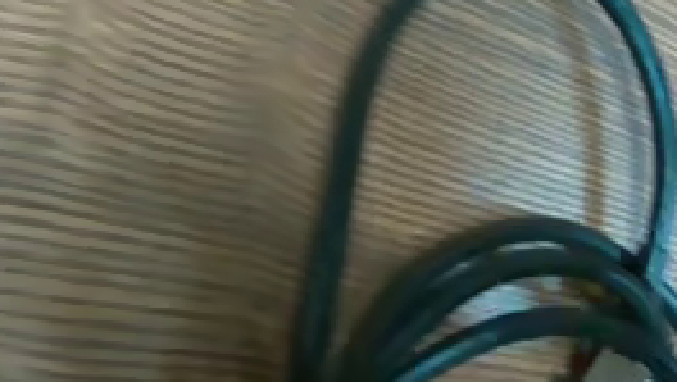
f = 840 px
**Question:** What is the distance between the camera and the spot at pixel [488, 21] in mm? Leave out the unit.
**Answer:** 177

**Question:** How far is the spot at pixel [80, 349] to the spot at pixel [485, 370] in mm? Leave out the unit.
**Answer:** 89

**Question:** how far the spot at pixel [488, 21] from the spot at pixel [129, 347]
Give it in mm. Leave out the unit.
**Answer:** 100

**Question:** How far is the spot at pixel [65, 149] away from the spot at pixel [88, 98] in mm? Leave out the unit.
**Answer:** 9

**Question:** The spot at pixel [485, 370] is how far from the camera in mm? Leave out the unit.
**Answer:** 180

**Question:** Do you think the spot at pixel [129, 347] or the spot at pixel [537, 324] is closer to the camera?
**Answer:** spot at pixel [129, 347]

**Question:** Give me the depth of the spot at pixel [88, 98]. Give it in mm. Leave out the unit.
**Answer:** 129

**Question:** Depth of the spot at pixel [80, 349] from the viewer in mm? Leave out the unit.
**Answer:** 129

